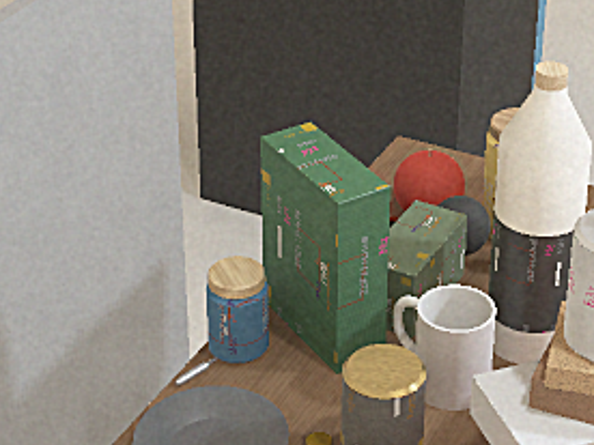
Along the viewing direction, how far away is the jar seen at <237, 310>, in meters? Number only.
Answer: 1.47
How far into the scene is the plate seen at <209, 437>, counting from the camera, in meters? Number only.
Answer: 1.42
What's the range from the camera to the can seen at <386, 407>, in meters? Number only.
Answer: 1.31
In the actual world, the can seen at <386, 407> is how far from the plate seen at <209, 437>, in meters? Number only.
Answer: 0.20
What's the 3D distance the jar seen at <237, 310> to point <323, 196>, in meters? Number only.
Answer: 0.15
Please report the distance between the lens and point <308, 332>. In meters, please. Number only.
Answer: 1.52
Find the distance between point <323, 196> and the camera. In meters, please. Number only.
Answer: 1.41
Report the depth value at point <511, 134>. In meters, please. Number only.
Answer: 1.40
